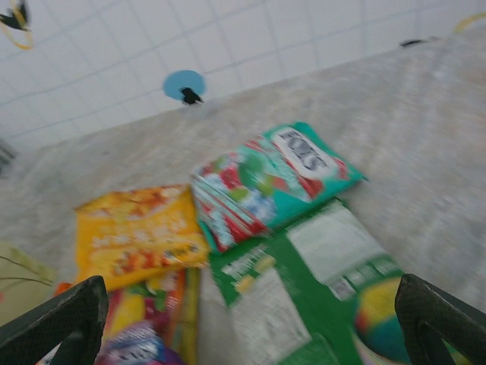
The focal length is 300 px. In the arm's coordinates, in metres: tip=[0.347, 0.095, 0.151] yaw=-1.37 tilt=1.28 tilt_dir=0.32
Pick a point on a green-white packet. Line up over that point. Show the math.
Green-white packet: pixel (304, 289)
Going straight down, the gripper lands: below the picture
Gap right in the picture ≈ -0.004 m
Gap up in the picture ≈ 0.052 m
Picture right, in the arm's axes = (cos(yaw), sin(yaw)) = (cos(-1.37), sin(-1.37)) = (0.199, -0.980)
Picture up, in the arm's axes = (-sin(yaw), cos(yaw)) = (0.980, 0.199)
Move = gap right × picture right + gap up × picture up = -0.004 × (0.199, -0.980) + 0.052 × (0.980, 0.199) = (0.050, 0.014) m
Goal = tip + move = (0.347, 0.095) + (0.050, 0.014) = (0.397, 0.109) m
Distance to move = √(0.050² + 0.014²) = 0.052 m
Already lined up (within 0.02 m)? 0.052 ≥ 0.02, so no
